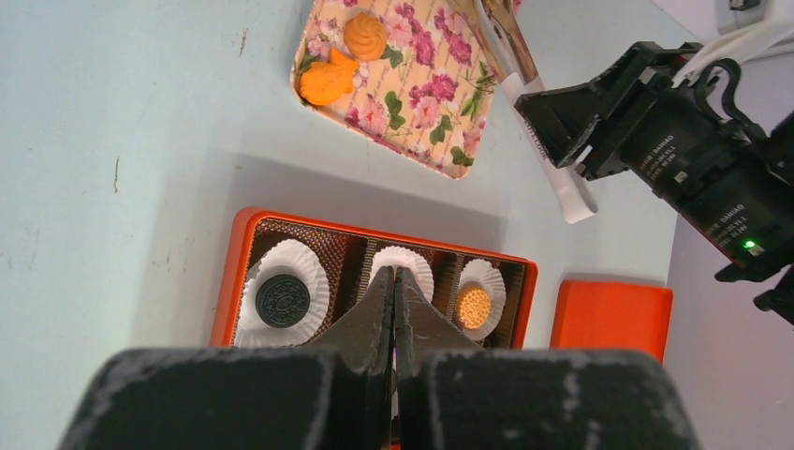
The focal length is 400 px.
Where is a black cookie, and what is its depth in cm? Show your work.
Pixel: (282, 295)
Opposite edges: (263, 320), (301, 282)
Size in pixels = sqrt((301 - 263)**2 + (320 - 282)**2) = 54 px
Actual size ~ 4.5 cm
Depth = focal length * actual size / size in pixels = 400 * 4.5 / 54 = 33.3 cm
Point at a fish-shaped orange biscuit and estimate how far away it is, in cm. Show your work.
Pixel: (326, 80)
Opposite edges: (311, 64), (346, 93)
Size in pixels = sqrt((346 - 311)**2 + (93 - 64)**2) = 45 px
Actual size ~ 3.8 cm
Depth = focal length * actual size / size in pixels = 400 * 3.8 / 45 = 33.8 cm
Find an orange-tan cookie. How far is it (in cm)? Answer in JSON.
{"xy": [365, 30], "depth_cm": 36.1}
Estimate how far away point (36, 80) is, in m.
0.260
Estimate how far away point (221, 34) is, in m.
0.314
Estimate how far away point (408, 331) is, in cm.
8.5
